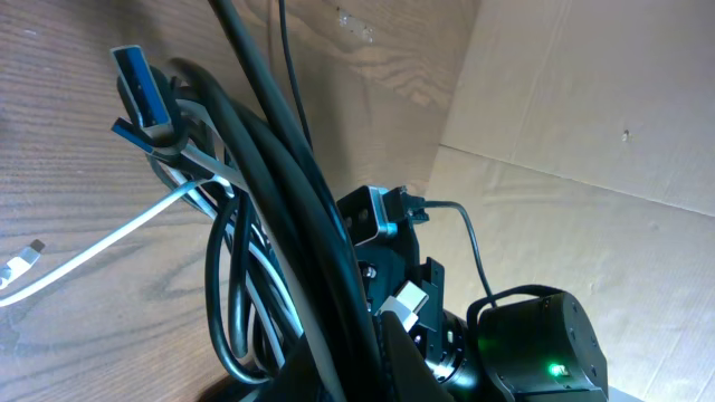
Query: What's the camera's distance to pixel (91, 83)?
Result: 20.2 centimeters.
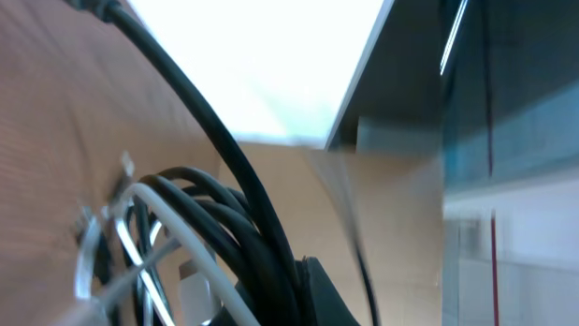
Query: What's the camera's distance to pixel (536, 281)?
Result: 240.6 centimeters.
